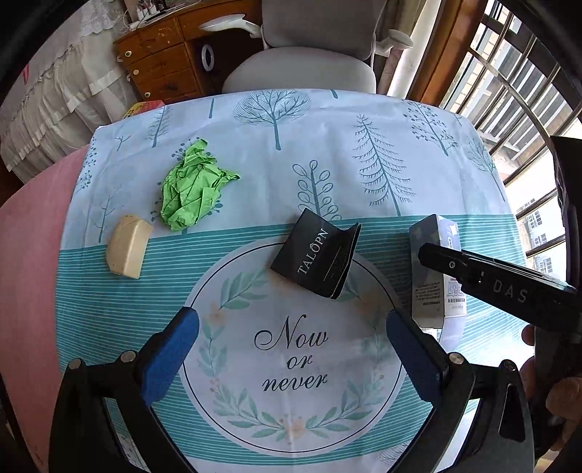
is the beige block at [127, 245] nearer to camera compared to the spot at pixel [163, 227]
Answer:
yes
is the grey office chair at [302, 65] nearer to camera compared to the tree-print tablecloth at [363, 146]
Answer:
no
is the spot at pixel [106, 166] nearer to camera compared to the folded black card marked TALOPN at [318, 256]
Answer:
no
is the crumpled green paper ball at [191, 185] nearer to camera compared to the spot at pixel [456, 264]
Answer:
no
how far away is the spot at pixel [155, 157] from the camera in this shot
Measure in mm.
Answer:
221
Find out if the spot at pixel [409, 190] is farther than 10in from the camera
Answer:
no
